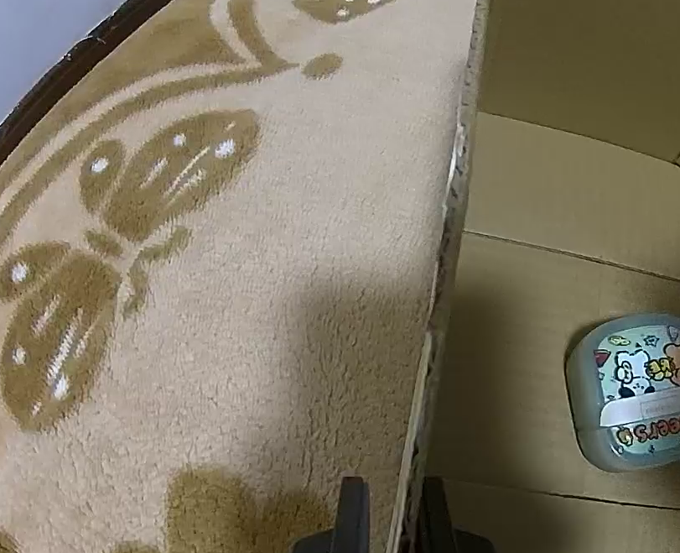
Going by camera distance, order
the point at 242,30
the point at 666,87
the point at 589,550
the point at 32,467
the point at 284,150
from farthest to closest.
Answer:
the point at 242,30 → the point at 284,150 → the point at 32,467 → the point at 666,87 → the point at 589,550

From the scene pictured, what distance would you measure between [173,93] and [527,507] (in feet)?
0.97

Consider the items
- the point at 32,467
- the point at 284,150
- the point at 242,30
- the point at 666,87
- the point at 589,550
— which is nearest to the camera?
the point at 589,550

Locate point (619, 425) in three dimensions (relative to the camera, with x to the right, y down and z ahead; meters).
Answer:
(0.095, 0.048, 0.153)

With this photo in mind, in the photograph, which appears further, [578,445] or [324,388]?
[324,388]

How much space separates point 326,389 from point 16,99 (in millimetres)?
1074

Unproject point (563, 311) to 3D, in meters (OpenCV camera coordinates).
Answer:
(0.089, 0.012, 0.194)

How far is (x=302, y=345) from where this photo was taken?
208mm

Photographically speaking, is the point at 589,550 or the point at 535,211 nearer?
the point at 589,550

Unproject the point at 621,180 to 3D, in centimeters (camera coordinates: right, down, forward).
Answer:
(13.1, -5.0, 21.7)

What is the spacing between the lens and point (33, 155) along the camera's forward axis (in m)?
0.30

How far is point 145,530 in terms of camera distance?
181 mm

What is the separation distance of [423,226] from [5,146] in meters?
1.05

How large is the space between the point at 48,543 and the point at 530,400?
0.22m

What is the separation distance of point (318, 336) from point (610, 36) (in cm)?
17.1

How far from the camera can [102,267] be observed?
24.6 centimetres

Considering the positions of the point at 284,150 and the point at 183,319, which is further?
the point at 284,150

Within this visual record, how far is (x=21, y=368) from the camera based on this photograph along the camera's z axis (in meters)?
0.23

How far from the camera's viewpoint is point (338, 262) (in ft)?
0.73

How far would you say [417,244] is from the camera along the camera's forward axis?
8.75 inches

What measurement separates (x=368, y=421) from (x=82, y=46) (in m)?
1.13

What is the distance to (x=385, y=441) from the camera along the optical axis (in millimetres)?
185

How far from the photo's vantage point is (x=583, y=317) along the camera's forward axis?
0.630ft
